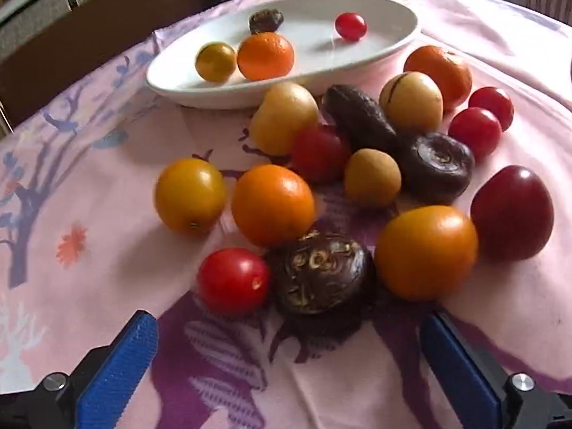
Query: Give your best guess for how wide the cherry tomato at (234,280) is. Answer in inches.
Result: ~1.1 inches
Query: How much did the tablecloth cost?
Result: Can't tell from the photo
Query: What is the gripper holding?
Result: Nothing, it's open and empty
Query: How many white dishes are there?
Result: There is one white dish.
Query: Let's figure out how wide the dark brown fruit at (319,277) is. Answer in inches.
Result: ~1.5 inches
